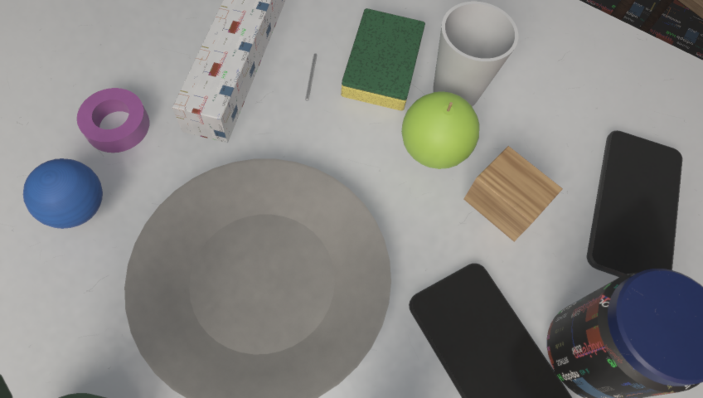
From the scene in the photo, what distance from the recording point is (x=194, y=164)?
481 millimetres

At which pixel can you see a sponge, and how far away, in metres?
(382,60), 0.515 metres

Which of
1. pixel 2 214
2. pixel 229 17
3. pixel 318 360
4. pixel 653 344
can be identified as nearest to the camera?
pixel 653 344

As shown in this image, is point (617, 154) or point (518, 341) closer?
point (518, 341)

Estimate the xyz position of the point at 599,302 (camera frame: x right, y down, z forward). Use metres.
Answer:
(0.166, 0.069, 0.355)

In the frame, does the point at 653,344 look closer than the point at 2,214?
Yes

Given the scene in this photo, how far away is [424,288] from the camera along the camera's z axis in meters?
0.446

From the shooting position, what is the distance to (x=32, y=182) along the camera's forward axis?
1.333ft

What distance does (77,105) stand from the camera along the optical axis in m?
0.500

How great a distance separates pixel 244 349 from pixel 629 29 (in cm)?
52.2

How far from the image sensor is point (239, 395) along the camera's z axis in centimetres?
38.4

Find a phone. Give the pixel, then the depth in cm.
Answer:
[635,206], 48.2 cm

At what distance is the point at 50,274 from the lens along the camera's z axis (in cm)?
43.1

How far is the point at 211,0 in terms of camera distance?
0.565 metres

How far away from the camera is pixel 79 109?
476 millimetres

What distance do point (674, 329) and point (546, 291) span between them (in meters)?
0.127

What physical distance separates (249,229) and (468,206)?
7.70 inches

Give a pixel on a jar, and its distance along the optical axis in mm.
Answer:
(631, 337), 326 mm

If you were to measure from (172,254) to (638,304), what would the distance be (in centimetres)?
34.2

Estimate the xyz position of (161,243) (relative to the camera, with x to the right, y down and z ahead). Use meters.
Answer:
(-0.154, 0.036, 0.431)
